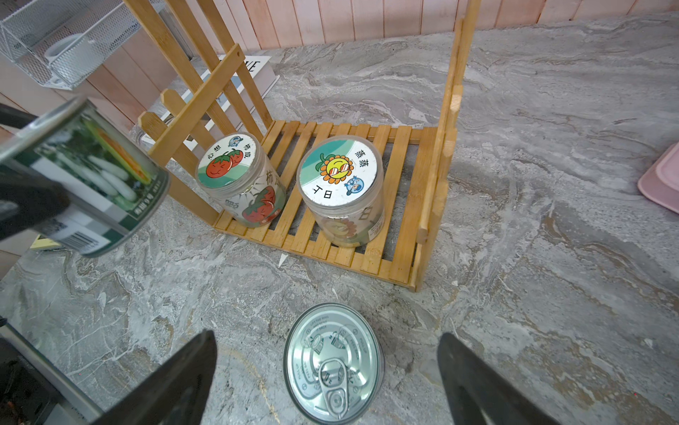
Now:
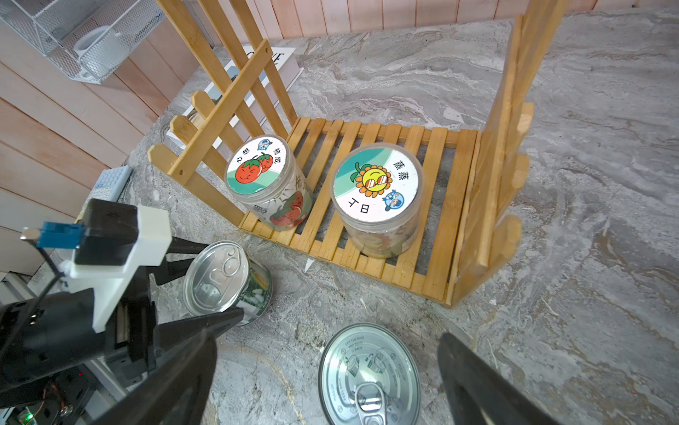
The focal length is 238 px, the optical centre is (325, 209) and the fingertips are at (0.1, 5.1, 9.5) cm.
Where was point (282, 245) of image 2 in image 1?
[256, 242]
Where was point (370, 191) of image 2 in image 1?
[333, 178]
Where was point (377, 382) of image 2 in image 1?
[340, 357]
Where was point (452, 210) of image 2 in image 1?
[415, 199]
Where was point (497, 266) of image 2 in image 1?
[436, 229]
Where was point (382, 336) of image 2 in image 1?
[346, 314]
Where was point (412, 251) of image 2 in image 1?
[379, 240]
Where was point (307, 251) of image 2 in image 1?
[280, 245]
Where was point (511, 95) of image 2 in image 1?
[451, 84]
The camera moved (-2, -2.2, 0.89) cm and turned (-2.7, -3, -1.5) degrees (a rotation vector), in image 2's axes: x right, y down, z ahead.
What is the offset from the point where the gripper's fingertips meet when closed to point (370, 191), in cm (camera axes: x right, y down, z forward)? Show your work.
Same point in image 1: (333, 178)
Lens distortion: small
Corrected for the turn = (333, 178) rotated by (2.7, 3, 1.5) degrees = (347, 167)
Disparity in y = 167 - 191 = -24 px
Pixels from centre = 167 - 209 = -42 px
Depth = (focal length * move down - pixels from centre * move ahead) / disparity = (238 * (-2.2) - (-42) * 0.89) / (-24) = (-523.6 - (-37.38)) / (-24) = -486.22 / (-24) = 20.3 cm
Right of the camera = (x - centre x) * depth / focal length = (370 - 325) * 20.3 / 238 = 3.8 cm
Down from the camera = (y - centre y) * depth / focal length = (191 - 209) * 20.3 / 238 = -1.5 cm
Offset = (right, down, depth) - fingertips = (3.8, -1.5, 20.3) - (0.1, 5.1, 9.5) = (3.7, -6.6, 10.8) cm
Is that point where the fingertips would close? no
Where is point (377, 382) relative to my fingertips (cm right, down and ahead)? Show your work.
Same point in image 1: (340, 357)
Lens distortion: small
Corrected for the turn = (340, 357) rotated by (2.7, 3, 1.5) degrees = (348, 343)
Disparity in y = 343 - 382 = -39 px
Pixels from centre = 343 - 209 = 134 px
Depth = (focal length * move down - pixels from centre * move ahead) / disparity = (238 * (-2.2) - 134 * 0.89) / (-39) = (-523.6 - 119.26) / (-39) = -642.86 / (-39) = 16.5 cm
Right of the camera ≈ 3.6 cm
Down from the camera ≈ 11.2 cm
Offset = (right, down, depth) - fingertips = (3.6, 11.2, 16.5) - (0.1, 5.1, 9.5) = (3.5, 6.1, 7.0) cm
Is that point where the fingertips would close? no
